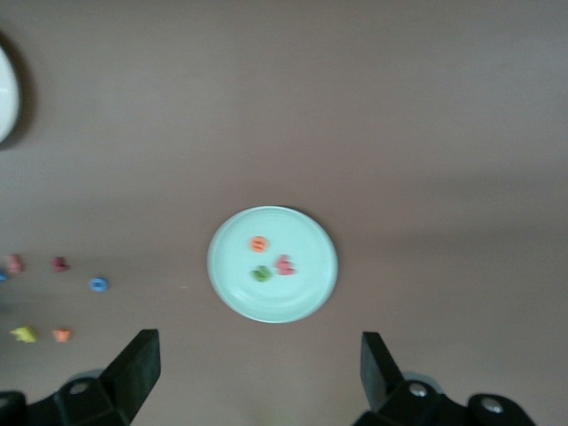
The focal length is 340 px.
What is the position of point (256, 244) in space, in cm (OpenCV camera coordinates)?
(-4.7, 4.9, 55.7)

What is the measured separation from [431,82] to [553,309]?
1.346ft

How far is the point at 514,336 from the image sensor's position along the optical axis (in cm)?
56.3

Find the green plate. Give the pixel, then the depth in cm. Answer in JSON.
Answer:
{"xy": [296, 300], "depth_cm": 57.4}

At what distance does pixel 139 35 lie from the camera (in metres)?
0.50

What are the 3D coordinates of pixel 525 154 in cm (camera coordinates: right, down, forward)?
(34.7, -8.6, 49.2)

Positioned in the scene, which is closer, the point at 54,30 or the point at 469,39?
the point at 469,39

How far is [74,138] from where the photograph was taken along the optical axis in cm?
54.7

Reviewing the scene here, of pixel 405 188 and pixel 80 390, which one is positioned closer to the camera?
pixel 80 390

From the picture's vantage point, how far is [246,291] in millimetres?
579

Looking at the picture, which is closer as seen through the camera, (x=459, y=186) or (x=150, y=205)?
(x=459, y=186)

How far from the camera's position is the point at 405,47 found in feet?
1.55

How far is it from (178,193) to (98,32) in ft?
0.86

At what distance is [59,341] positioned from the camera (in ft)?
2.13

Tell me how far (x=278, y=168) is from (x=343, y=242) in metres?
0.16

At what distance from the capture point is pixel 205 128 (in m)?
0.52

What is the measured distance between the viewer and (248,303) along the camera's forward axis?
0.58 meters

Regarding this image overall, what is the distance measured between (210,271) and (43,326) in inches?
14.07
